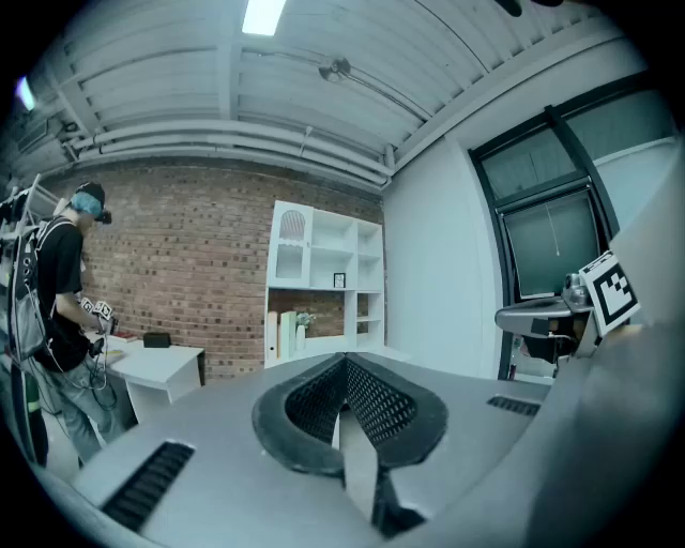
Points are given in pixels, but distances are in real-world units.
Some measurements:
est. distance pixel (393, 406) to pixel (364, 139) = 218 cm
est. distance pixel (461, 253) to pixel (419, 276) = 47 cm
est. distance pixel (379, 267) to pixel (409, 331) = 73 cm
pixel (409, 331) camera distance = 153 cm
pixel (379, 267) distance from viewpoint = 153 cm
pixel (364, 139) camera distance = 153 cm
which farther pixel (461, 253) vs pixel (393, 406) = Pixel (461, 253)
